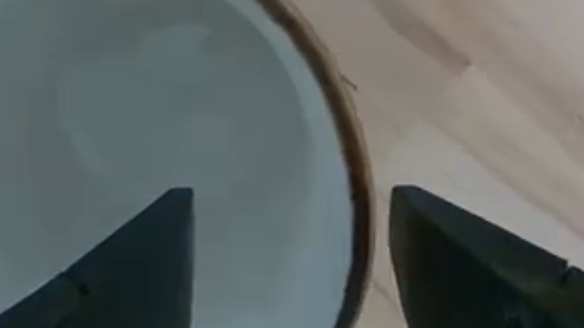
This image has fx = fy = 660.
(1) point (568, 187) or point (471, 310) nearer to camera
Solution: Point (471, 310).
(2) How far away from the viewer does point (516, 268) sit?
Solution: Roughly 78 millimetres from the viewpoint.
(3) Which lies at the greater depth: point (112, 92) or point (443, 302)?
Solution: The more distant is point (112, 92).
(4) Quick one: depth of point (337, 158)?
Solution: Roughly 99 millimetres.
(5) What's the depth of point (108, 211) in this frame?
Solution: Roughly 214 millimetres from the viewpoint.
